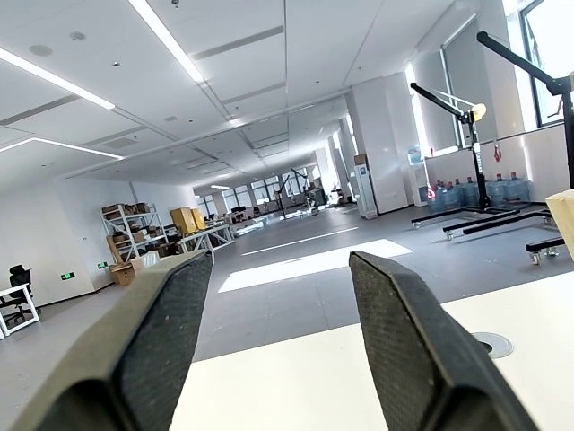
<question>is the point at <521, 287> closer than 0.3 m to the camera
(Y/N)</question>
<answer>N</answer>
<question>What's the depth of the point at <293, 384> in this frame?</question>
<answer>It's about 396 mm away.</answer>
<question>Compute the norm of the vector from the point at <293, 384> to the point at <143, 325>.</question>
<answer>It's about 394 mm.</answer>
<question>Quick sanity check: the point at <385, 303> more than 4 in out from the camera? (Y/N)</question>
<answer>N</answer>
